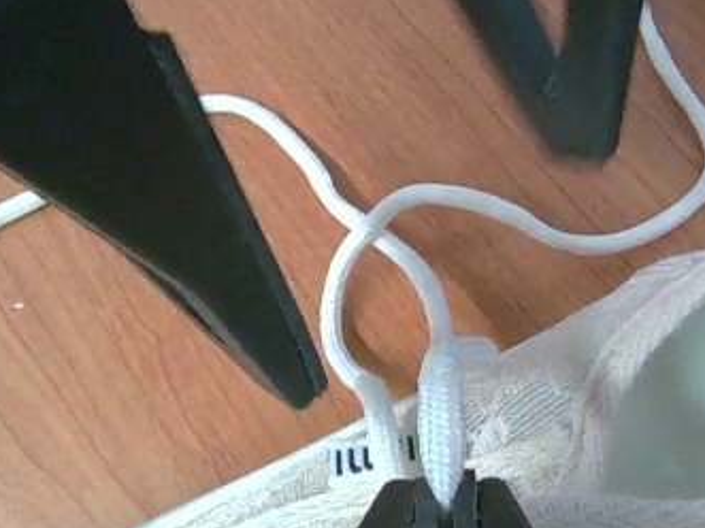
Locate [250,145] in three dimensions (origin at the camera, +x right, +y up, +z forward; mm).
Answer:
(-29, 35, 247)

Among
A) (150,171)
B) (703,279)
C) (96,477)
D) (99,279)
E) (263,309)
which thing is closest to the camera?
(150,171)

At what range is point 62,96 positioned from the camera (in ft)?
0.25

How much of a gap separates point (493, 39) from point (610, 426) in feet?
0.24

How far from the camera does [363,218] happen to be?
22.7cm

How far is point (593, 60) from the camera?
0.14 meters

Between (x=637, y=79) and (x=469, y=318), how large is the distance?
0.09 metres

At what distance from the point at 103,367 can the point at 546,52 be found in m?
0.14

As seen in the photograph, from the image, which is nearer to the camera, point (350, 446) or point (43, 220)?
point (350, 446)

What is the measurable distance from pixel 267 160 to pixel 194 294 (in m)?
0.15

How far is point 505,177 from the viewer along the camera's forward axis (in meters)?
0.23

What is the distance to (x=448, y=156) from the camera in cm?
23.6

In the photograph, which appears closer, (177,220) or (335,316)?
(177,220)

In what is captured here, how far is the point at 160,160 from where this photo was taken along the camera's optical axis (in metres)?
0.09

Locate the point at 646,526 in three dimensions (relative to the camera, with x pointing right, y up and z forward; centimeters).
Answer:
(4.0, -3.6, 11.2)

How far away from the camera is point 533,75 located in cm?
15.2

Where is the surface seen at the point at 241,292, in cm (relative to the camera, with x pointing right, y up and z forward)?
(-1.4, -0.3, 10.6)

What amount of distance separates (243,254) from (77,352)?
0.14 metres

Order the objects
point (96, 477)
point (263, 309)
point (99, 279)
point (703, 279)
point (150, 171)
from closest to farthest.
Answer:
1. point (150, 171)
2. point (263, 309)
3. point (703, 279)
4. point (96, 477)
5. point (99, 279)

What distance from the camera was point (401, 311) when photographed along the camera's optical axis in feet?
0.71

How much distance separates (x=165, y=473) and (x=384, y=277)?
0.07 metres

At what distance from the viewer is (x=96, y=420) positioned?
0.22m
